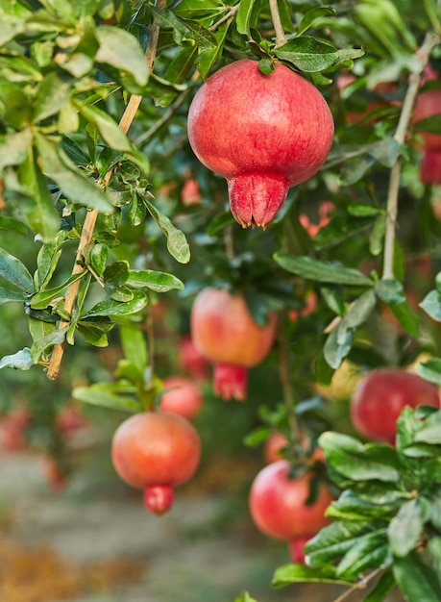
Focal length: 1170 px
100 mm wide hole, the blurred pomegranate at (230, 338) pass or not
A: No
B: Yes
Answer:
B
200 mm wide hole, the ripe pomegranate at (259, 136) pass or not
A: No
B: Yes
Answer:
B
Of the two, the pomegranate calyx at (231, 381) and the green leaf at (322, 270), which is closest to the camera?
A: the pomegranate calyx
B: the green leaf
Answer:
B
